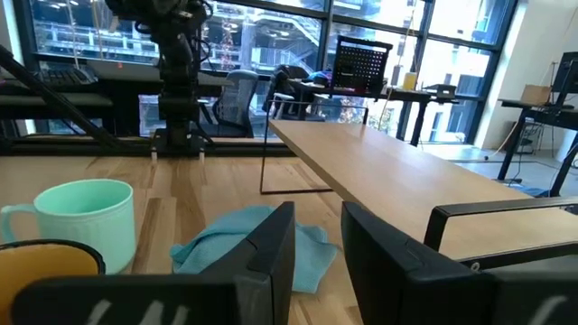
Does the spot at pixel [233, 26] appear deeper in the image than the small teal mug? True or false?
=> true
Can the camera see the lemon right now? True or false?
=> false
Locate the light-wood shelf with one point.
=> [388, 171]
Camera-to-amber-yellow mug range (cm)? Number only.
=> 22
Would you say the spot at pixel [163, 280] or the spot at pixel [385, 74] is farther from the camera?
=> spot at pixel [385, 74]
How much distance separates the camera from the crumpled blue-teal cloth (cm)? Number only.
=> 33
